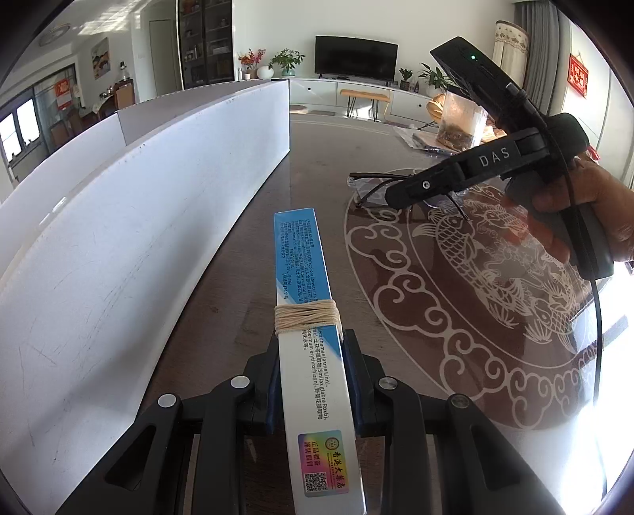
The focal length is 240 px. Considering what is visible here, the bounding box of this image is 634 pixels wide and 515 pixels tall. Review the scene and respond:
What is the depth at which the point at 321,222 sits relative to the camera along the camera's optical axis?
19.4 cm

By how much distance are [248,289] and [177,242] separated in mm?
53

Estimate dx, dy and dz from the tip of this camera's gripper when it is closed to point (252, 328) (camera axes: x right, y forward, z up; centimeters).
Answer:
(-3.3, 0.3, 0.4)

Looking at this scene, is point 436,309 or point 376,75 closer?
point 436,309

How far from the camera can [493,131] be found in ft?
3.97

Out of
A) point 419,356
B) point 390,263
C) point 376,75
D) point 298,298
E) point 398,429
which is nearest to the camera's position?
point 398,429

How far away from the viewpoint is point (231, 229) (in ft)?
0.62

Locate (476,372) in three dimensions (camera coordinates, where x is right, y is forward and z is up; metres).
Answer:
(0.101, 0.115, -0.059)

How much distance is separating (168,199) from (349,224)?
0.14 meters

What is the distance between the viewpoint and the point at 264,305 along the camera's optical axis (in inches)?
5.68

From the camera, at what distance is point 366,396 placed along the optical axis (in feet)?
0.23

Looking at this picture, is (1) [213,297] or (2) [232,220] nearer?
(1) [213,297]

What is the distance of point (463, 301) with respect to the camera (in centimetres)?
14.8

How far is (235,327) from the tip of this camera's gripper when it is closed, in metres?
0.04

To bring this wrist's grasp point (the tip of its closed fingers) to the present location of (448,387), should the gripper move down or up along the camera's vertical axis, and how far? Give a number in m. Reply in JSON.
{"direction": "down", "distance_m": 0.028}

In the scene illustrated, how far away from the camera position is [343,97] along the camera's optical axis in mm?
2057

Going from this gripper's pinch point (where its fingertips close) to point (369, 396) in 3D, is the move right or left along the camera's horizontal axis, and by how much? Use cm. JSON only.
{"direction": "right", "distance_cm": 1.9}

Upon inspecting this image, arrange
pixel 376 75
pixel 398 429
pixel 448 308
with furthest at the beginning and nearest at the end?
pixel 376 75, pixel 448 308, pixel 398 429

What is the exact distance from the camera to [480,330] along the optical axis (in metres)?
0.13

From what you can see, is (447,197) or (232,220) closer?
(232,220)

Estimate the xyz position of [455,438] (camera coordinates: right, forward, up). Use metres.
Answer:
(0.042, 0.049, -0.047)

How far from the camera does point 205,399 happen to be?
2.86 inches

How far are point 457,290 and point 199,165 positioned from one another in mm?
190

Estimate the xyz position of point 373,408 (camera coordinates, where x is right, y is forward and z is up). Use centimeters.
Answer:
(2.0, 6.7, -4.2)

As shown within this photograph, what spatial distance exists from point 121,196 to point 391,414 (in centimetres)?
12.6

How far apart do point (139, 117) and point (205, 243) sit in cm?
32.0

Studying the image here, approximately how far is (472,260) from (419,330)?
9.4 cm
